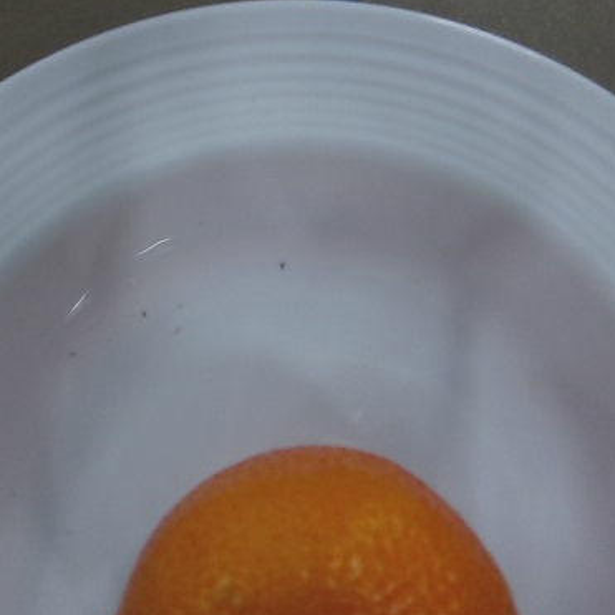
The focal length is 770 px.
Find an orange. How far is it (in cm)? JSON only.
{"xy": [312, 537], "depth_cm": 12.1}
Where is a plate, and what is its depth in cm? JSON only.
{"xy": [231, 231], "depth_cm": 16.4}
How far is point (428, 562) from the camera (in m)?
0.12
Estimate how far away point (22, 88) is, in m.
0.15
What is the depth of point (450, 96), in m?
0.16
